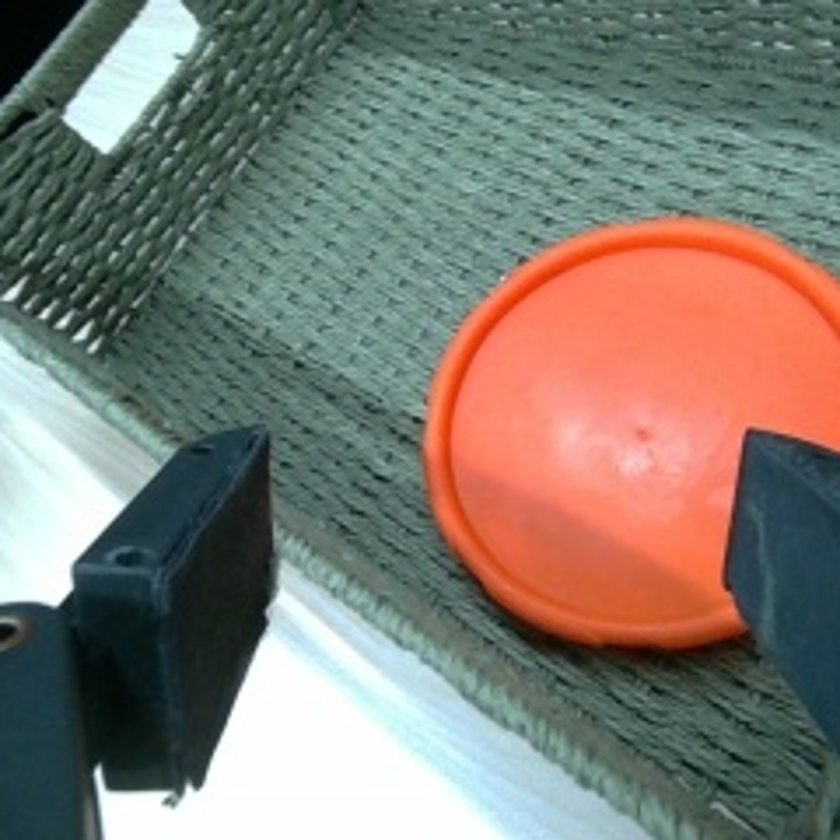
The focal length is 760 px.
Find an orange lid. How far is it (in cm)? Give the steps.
Position in the image: (666, 337)
Edges: (492, 594), (805, 259)
Span in the image = √((805 - 492)² + (594 - 259)²) = 458 px
True span ≈ 14.7 cm
Depth = focal length · true span / span in the image = 760 · 14.7 / 458 = 24.4 cm
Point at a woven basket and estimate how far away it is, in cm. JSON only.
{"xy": [239, 271], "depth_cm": 39.1}
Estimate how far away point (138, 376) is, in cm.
39.3
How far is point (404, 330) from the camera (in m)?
0.332
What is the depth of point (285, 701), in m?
0.290
